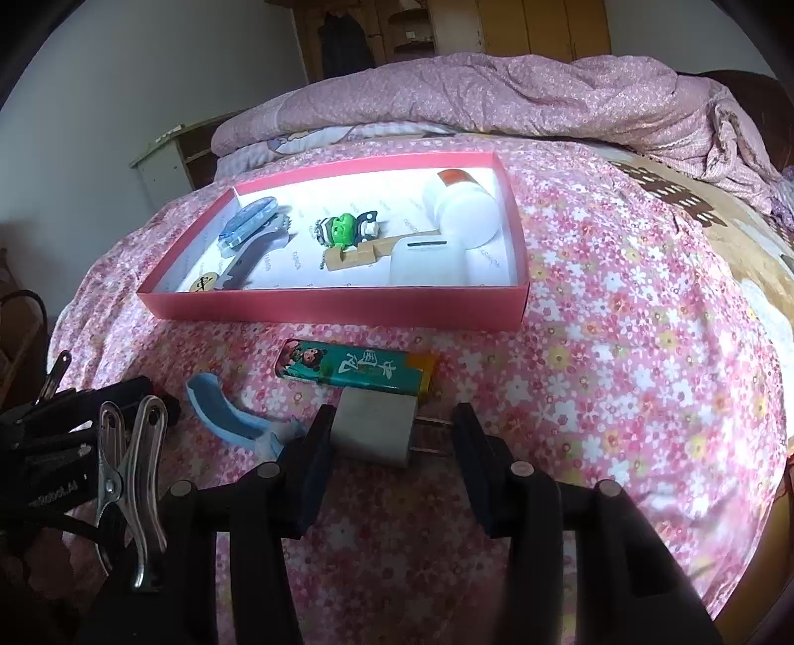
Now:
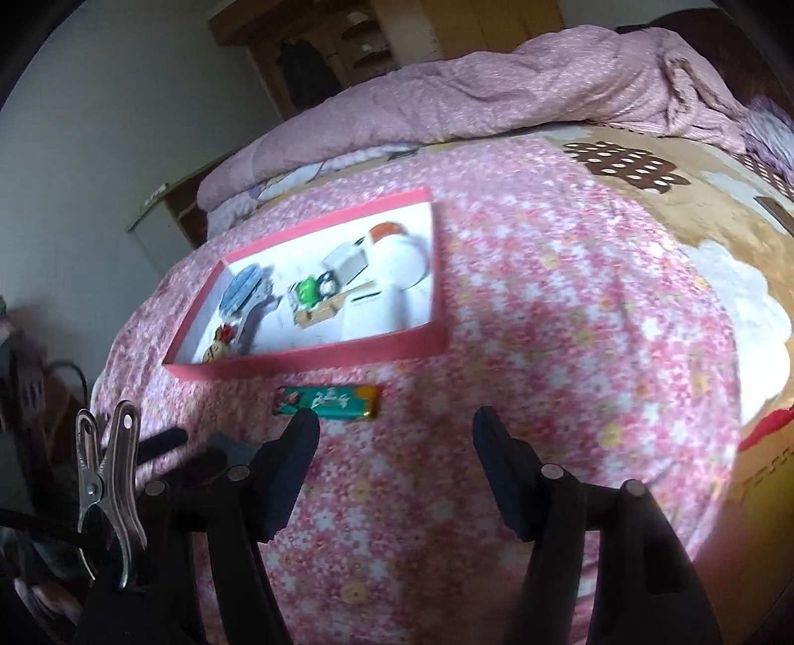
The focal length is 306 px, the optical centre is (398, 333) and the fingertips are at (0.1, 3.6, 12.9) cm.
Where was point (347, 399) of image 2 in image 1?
[392, 368]
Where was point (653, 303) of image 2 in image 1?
[727, 319]
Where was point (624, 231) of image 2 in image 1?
[687, 248]
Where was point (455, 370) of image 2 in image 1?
[534, 352]
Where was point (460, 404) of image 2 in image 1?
[542, 394]
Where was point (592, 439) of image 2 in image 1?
[680, 450]
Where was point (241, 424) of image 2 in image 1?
[226, 381]
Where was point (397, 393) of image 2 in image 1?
[460, 371]
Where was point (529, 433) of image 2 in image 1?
[617, 439]
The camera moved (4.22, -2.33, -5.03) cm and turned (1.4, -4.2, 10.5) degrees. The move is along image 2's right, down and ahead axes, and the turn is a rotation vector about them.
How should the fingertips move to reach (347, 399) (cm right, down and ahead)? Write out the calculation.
In image 1: (392, 368)
Lens distortion: small
Without the rotation = (392, 368) rotated by (-1.4, 4.2, -10.5) degrees = (422, 374)
Disparity in x = 422 - 347 = 75 px
Pixels from centre = 422 - 398 = 24 px
Depth = (focal length * move right - pixels from centre * move ahead) / disparity = (306 * 4.22 - 24 * (-5.03)) / 75 = (1291.32 - (-120.72)) / 75 = 1412.04 / 75 = 18.8 cm
Right of the camera: about -3.2 cm
Down from the camera: about 4.2 cm
From the fingertips = (right, down, depth) - fingertips = (-3.2, 4.2, 18.8) - (0.1, 3.6, 12.9) = (-3.3, 0.6, 5.9) cm
Would the fingertips close on that exact spot? no
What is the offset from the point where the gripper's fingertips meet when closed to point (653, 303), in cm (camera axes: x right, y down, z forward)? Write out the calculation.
In image 1: (727, 319)
Lens distortion: too large to triangulate
Estimated depth: about 13.4 cm
Right of the camera: about 15.2 cm
Down from the camera: about -1.8 cm
From the fingertips = (right, down, depth) - fingertips = (15.2, -1.8, 13.4) - (0.1, 3.6, 12.9) = (15.1, -5.4, 0.5) cm
Would the fingertips close on that exact spot? no
